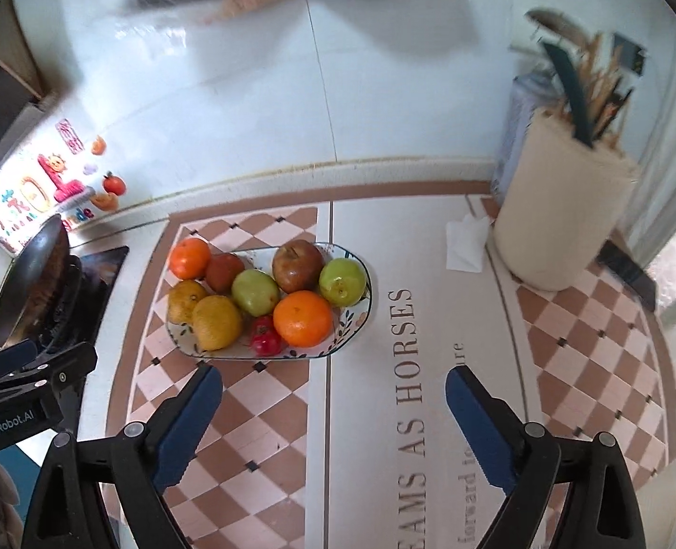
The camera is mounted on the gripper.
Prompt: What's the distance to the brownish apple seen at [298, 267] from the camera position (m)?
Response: approx. 0.324 meters

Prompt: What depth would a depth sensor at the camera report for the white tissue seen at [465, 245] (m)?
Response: approx. 0.366 meters

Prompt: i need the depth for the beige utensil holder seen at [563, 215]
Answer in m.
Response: approx. 0.242 meters

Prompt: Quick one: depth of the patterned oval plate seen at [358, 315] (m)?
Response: approx. 0.325 meters

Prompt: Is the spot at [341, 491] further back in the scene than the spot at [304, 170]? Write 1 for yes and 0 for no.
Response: 0

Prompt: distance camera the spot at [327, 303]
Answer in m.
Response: approx. 0.314 meters

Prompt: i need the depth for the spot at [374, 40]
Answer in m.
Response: approx. 0.282 meters

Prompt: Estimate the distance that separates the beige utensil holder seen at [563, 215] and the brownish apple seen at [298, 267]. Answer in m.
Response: approx. 0.304 meters

